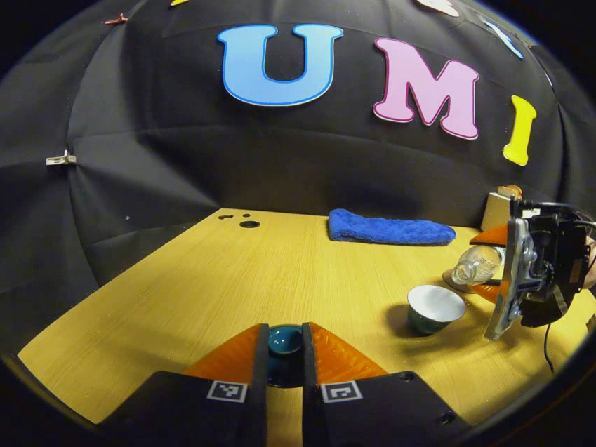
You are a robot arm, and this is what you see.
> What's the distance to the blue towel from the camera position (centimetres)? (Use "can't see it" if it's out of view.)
Approximately 58.4 cm.
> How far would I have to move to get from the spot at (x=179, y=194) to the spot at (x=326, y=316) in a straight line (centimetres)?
Approximately 61.8 cm.
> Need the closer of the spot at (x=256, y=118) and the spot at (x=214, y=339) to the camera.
The spot at (x=214, y=339).
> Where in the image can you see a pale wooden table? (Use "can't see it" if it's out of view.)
(x=267, y=274)
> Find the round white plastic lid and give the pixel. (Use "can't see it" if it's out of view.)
can't see it
